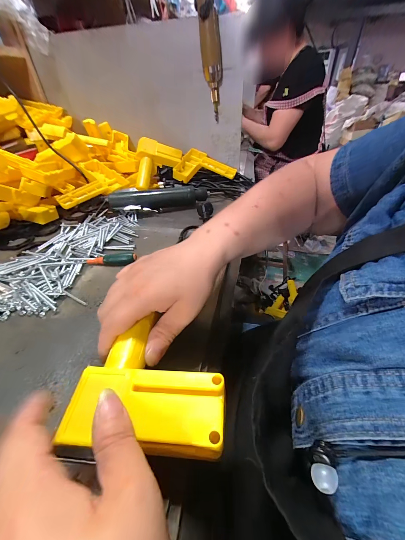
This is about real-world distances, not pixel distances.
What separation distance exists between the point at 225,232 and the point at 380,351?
0.146 metres

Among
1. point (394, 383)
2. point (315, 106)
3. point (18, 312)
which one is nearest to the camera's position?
point (394, 383)

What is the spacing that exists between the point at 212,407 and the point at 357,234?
0.180m

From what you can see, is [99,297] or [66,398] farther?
[99,297]

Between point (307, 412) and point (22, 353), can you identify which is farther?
point (22, 353)

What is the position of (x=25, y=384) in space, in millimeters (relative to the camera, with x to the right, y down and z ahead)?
(-170, 110, 217)

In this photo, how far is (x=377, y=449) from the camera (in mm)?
108

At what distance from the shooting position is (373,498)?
0.322 feet

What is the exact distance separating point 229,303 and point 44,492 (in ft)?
0.813

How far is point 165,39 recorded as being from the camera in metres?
0.505

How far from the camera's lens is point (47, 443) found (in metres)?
0.116

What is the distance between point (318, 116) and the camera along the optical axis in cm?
104.6

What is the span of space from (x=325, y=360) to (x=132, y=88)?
0.877 m

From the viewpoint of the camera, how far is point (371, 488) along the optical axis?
0.327ft

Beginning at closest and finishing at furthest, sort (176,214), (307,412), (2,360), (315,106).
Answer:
1. (307,412)
2. (2,360)
3. (176,214)
4. (315,106)

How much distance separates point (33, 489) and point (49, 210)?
1.643 ft

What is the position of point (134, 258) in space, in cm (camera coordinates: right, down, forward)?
(-10.7, -1.8, 35.3)

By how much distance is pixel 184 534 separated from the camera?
14.5cm

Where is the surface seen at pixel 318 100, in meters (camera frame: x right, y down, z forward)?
(0.505, -0.740, 0.996)

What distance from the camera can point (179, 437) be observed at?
0.134 metres

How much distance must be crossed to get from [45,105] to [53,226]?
1.408 ft

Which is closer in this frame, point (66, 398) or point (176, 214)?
point (66, 398)

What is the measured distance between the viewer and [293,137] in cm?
107.6
